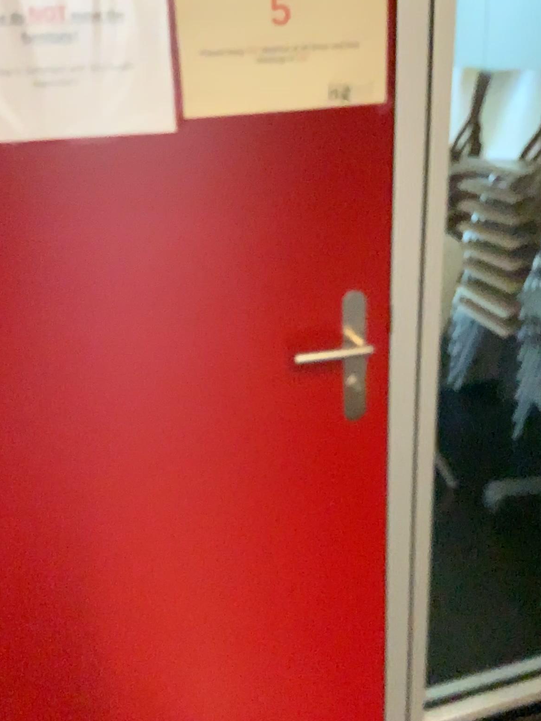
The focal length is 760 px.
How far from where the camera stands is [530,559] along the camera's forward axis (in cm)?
233

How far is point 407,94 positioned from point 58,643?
1062mm

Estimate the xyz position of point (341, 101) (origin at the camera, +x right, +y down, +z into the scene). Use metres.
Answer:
(0.10, -0.37, 1.10)

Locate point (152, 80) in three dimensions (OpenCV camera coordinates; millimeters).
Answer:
(-156, -369, 1015)

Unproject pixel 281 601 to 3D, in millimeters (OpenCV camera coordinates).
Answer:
(21, 453, 1415)

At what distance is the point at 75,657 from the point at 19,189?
2.65 feet

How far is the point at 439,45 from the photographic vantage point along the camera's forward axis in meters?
1.11

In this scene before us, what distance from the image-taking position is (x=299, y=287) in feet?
3.92

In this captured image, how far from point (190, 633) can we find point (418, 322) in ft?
2.28

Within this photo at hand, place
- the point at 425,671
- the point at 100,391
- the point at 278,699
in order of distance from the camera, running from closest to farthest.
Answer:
the point at 100,391 → the point at 278,699 → the point at 425,671

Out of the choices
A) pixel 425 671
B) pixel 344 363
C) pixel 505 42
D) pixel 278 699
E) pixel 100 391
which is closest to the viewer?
pixel 100 391

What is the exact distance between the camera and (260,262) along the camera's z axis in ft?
3.80

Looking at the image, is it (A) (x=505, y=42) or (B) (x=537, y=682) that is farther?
(A) (x=505, y=42)

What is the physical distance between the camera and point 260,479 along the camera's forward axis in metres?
1.30

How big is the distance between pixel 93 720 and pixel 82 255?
870 mm

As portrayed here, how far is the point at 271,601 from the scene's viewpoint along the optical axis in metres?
1.41

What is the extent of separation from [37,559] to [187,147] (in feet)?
2.27

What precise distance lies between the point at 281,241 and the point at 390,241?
18 centimetres

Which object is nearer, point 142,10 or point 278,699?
point 142,10

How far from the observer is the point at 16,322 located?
3.55 feet

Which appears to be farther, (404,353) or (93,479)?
(404,353)

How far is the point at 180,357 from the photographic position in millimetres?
1174

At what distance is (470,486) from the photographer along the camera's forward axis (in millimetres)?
2739
